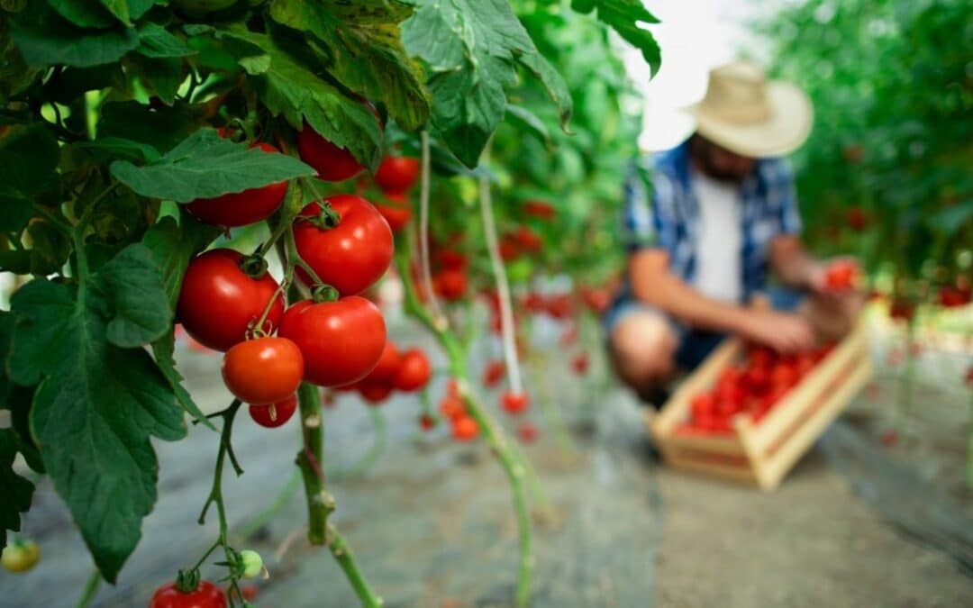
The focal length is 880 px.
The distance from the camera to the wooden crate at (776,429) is 173 cm.
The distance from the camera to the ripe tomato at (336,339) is 65 cm.
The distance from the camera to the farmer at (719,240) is 230 cm.
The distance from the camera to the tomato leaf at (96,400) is 60 cm.
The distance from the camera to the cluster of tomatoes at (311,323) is 65 cm.
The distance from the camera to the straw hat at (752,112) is 215 cm.
